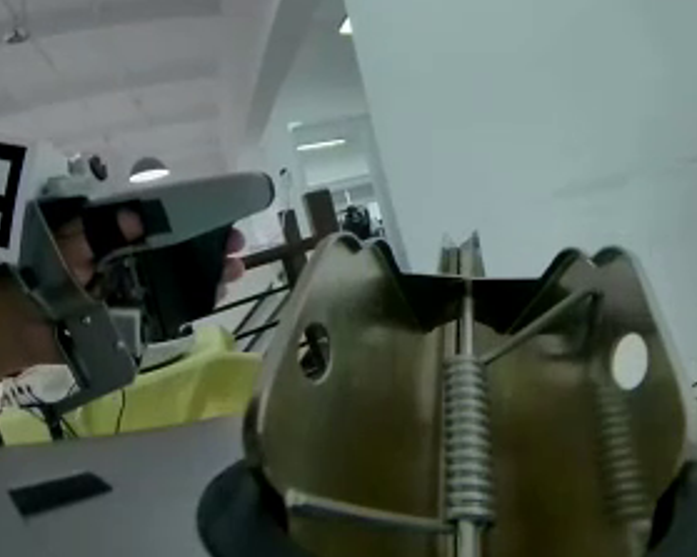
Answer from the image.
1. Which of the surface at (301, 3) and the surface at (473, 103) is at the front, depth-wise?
the surface at (473, 103)
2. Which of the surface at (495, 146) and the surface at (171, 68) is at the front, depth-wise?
the surface at (495, 146)
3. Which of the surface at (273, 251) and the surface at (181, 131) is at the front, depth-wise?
the surface at (273, 251)
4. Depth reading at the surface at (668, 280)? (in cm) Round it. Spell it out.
forty centimetres
